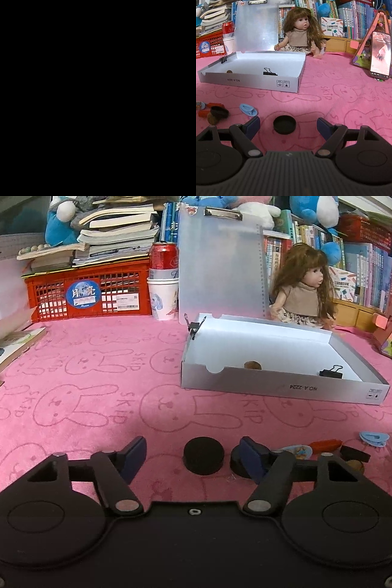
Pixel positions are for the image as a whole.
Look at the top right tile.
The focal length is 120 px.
Taking depth into account, the clipboard at 257,27 and the doll at 300,34 are 0.22 meters apart.
A grasp on the black round cap at 284,124 requires a jaw opening of about 0.03 meters.
Checking the doll at 300,34 against the phone at 380,54, the one with less depth is the phone.
Of the blue clip at 248,109 and the clipboard at 257,27, the more distant from the viewpoint is the clipboard.
